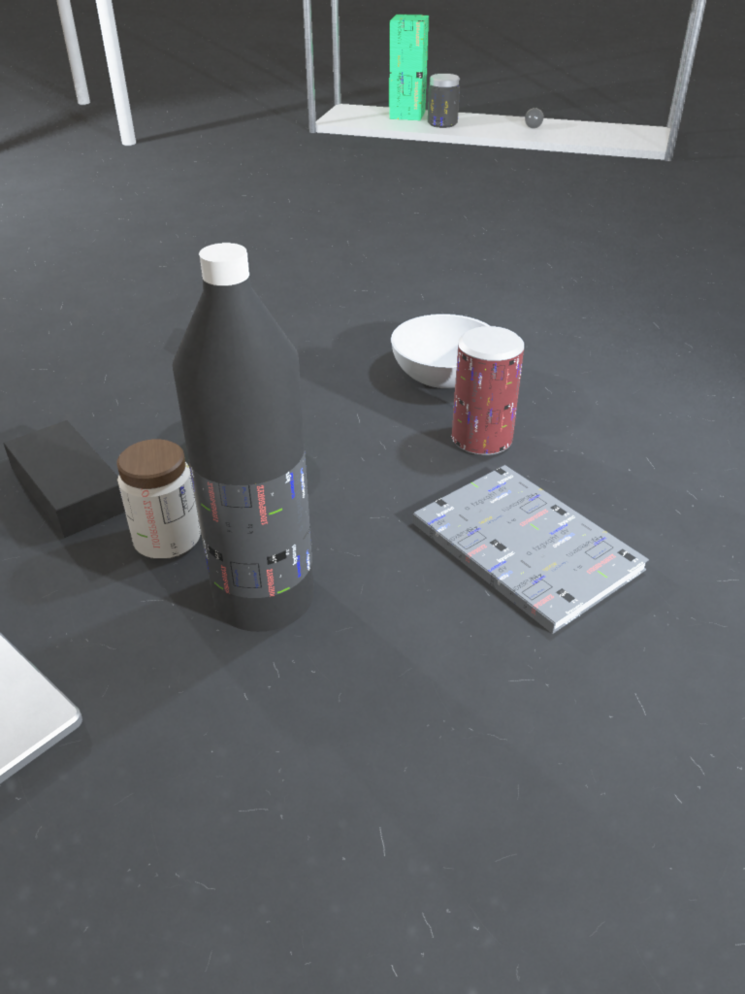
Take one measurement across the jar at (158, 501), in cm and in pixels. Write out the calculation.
Physical size ≈ 10.8 cm
Opposite edges: (147, 440), (168, 557)
Size in the image = √((168 − 147)² + (557 − 440)²) = 119 px
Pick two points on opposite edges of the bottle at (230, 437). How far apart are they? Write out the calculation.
Physical size ≈ 8.4 cm
Opposite edges: (185, 441), (302, 433)
Size in the image = √((302 − 185)² + (441 − 433)²) = 117 px
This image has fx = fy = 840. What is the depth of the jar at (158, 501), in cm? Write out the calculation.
Depth = focal length × physical size ÷ size in the image = 840 × 10.8 ÷ 119 = 76.2 cm
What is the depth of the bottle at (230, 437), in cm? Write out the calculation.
Depth = focal length × physical size ÷ size in the image = 840 × 8.4 ÷ 117 = 60.3 cm
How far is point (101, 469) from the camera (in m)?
0.82
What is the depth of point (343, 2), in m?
3.17
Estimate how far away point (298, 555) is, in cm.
67.0
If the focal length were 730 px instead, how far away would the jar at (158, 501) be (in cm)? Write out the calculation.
Depth = focal length × physical size ÷ size in the image = 730 × 10.8 ÷ 119 = 66.3 cm
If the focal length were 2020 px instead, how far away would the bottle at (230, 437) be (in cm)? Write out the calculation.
Depth = focal length × physical size ÷ size in the image = 2020 × 8.4 ÷ 117 = 145.0 cm
